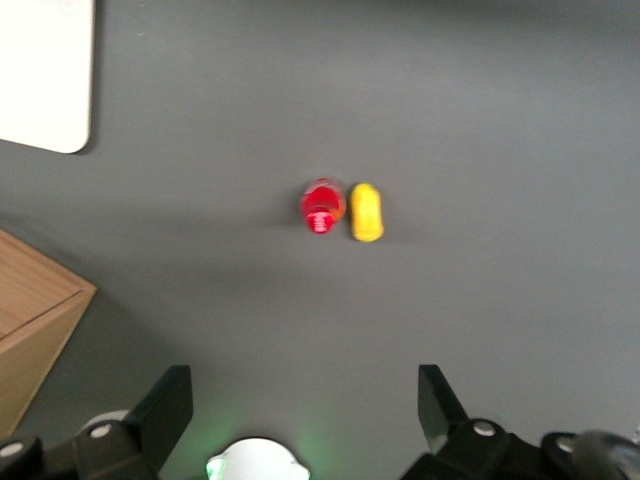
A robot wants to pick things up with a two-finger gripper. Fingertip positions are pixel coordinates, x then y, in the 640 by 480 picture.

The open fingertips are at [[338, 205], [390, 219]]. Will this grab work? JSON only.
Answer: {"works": false, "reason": "blocked"}

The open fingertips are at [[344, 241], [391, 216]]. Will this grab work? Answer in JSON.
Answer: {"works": true}

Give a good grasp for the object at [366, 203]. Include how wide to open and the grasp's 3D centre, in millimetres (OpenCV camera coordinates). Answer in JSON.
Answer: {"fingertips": [[345, 233], [384, 190]], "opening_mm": 84, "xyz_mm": [58, -40, 554]}

